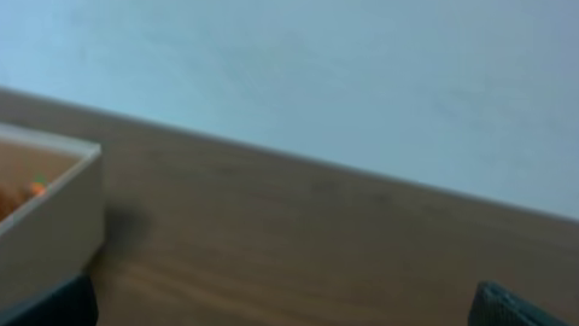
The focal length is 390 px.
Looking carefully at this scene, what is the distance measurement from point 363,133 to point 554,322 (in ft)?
1.764

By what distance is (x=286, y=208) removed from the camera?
0.491 meters

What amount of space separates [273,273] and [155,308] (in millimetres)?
114

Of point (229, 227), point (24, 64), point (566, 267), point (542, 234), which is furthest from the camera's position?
point (24, 64)

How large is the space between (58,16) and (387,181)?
561mm

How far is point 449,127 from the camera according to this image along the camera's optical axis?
1.912 feet

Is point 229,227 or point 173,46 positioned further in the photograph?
point 173,46

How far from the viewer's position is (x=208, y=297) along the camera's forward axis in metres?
0.337

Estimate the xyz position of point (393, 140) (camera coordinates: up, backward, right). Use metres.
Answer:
(0.034, -0.600, 0.158)

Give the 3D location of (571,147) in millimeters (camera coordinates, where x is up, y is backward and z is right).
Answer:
(22, -575, 410)

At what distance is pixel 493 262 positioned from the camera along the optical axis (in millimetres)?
468

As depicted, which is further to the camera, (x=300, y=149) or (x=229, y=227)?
(x=300, y=149)

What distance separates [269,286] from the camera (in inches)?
14.25

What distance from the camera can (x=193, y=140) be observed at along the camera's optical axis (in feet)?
2.014

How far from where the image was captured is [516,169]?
0.598 meters

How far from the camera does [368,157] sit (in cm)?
61.7

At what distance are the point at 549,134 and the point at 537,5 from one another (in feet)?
0.601

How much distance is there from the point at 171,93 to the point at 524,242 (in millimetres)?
547

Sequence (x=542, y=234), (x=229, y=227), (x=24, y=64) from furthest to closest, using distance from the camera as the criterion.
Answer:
(x=24, y=64) → (x=542, y=234) → (x=229, y=227)

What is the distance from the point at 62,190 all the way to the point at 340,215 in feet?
1.058

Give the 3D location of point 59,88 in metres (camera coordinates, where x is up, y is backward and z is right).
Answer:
(0.122, -0.632, -0.378)

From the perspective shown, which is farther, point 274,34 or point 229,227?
point 274,34

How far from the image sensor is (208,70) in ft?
1.910
